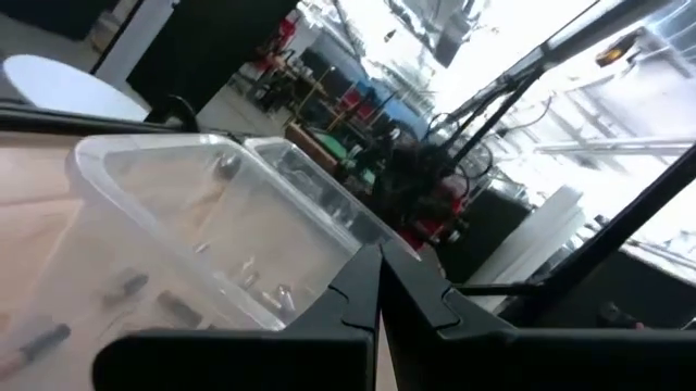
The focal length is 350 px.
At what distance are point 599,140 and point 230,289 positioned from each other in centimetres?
537.0

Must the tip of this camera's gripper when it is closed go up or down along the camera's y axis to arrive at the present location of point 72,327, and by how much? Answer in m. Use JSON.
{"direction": "down", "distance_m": 0.054}

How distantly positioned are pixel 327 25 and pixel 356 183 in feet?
12.055

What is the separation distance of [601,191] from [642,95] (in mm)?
1180

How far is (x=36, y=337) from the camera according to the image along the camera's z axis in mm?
202

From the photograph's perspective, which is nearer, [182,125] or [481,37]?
[182,125]

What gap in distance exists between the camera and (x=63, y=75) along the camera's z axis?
0.982 m

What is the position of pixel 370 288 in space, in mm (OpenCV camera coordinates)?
(4, 19, 73)

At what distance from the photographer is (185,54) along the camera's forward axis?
2.989 meters

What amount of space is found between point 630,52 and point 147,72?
14.186 feet

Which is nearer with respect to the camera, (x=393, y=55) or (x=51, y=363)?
(x=51, y=363)

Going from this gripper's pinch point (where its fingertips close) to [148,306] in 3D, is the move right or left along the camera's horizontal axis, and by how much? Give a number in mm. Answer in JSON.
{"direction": "left", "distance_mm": 120}

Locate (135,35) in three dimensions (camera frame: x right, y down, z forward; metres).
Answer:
(-1.480, -1.122, 2.395)

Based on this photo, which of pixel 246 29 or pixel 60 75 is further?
pixel 246 29

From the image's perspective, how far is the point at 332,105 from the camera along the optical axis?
4936 mm

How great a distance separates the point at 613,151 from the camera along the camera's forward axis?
427.3 cm

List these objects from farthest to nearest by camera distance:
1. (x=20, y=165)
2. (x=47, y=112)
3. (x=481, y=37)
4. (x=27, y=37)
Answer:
(x=481, y=37), (x=27, y=37), (x=47, y=112), (x=20, y=165)

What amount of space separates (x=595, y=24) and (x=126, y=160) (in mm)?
2710

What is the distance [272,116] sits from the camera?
5205 millimetres

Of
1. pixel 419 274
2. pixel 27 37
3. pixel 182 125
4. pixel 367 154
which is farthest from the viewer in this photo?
pixel 27 37

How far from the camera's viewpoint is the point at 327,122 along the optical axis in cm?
500.1

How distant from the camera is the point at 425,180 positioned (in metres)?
0.614

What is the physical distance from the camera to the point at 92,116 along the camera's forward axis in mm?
464

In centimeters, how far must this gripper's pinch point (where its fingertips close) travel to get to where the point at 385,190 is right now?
45.9

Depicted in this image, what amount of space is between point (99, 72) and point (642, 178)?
5.481 m

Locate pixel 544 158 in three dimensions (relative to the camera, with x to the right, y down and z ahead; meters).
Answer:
(2.712, -0.565, 4.902)

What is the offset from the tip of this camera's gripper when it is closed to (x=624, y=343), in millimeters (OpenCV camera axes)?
(18, -4, -74)
